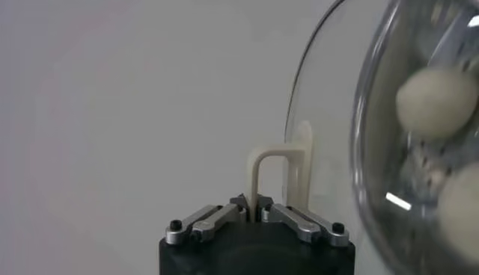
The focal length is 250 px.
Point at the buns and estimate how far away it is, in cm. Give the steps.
Location: (438, 101)
Opposite edges: (437, 66), (437, 138)
Apparent size = 138 - 66 = 72 px
Real size ~ 7.1 cm
Depth = focal length * real size / apparent size = 250 * 7.1 / 72 = 24.7 cm
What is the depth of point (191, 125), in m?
0.55
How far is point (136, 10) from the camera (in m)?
0.48
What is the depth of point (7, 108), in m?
0.52
